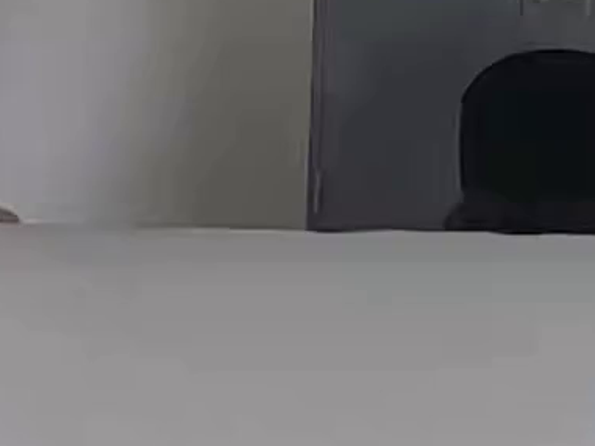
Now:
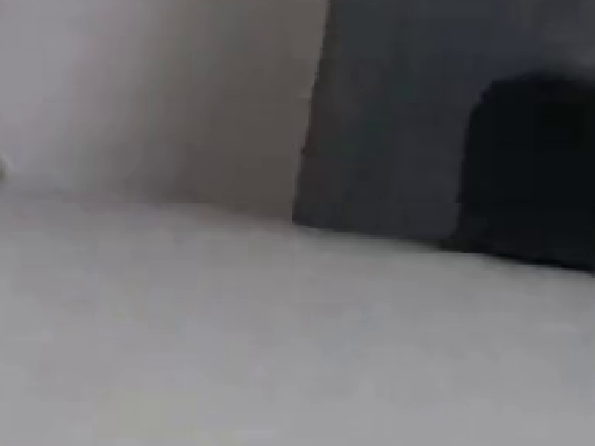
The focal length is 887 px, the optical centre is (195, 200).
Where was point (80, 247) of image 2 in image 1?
[97, 274]
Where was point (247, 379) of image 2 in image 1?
[264, 364]
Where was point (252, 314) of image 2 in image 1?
[265, 310]
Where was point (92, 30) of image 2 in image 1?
[89, 82]
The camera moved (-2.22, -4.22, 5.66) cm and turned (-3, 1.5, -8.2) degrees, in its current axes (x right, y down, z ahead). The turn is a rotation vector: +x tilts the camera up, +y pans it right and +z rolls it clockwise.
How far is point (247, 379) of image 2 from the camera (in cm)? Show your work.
In image 1: (264, 364)
Lens distortion: small
Without the rotation = (264, 364) rotated by (3, -1.5, 8.2) degrees = (220, 323)
Parallax in y = 323 − 379 = -56 px
Pixels from centre = 323 − 200 = 123 px
Depth = (focal length × move down − pixels from centre × move ahead) ÷ parallax = (887 × (-4.22) − 123 × 5.66) ÷ (-56) = (-3743.14 − 696.18) ÷ (-56) = -4439.32 ÷ (-56) = 79.3 cm
